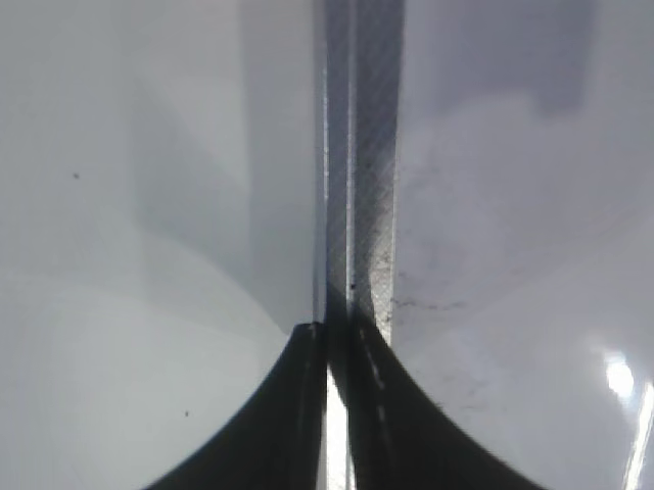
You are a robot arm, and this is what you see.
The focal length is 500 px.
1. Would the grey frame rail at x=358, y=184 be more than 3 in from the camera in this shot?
Yep.
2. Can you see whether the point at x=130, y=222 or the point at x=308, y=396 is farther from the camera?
The point at x=130, y=222.
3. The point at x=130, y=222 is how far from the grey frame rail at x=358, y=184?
2.0 in.
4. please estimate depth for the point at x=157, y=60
4.1 in.
